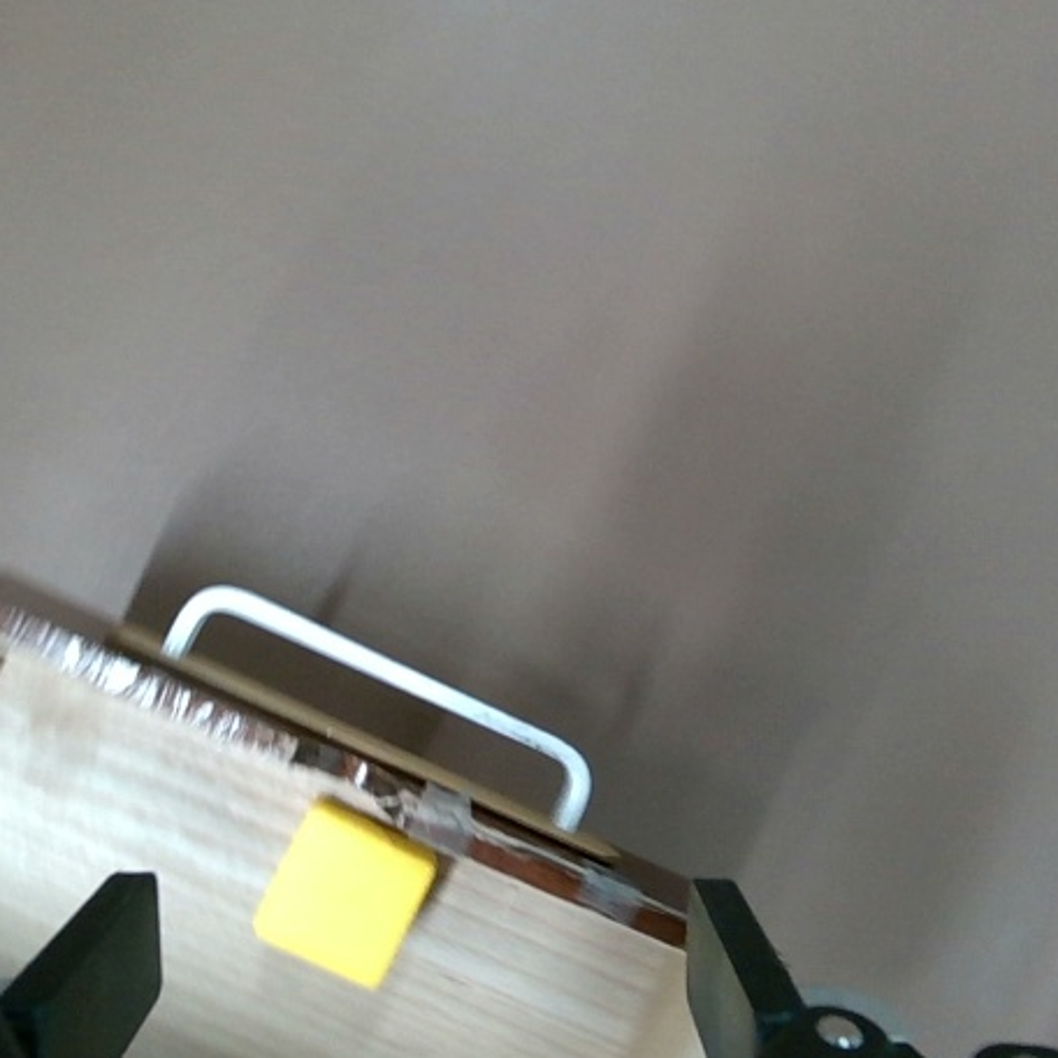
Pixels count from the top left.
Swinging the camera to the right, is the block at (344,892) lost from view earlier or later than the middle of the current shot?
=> earlier
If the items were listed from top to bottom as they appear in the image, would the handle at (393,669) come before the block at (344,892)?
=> yes
